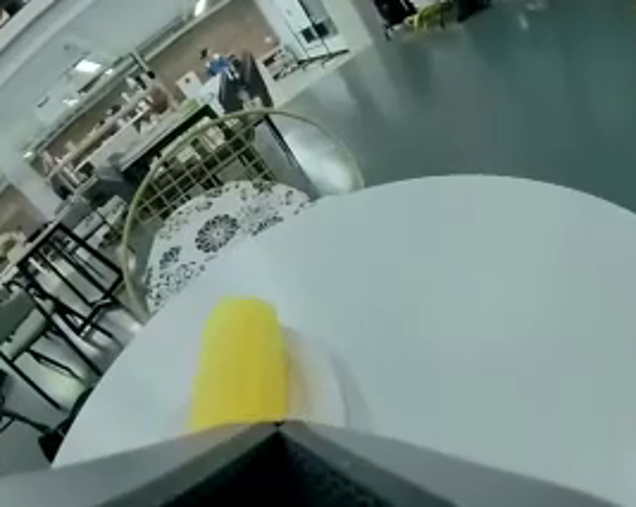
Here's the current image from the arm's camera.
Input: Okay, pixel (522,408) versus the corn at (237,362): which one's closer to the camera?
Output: pixel (522,408)
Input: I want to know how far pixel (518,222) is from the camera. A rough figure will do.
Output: 21 cm
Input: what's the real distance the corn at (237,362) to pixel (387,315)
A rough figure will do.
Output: 10 cm
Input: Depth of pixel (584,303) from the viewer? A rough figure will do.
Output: 16 cm
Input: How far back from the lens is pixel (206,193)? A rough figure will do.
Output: 81 cm
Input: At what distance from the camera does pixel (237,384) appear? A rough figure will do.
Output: 17 cm
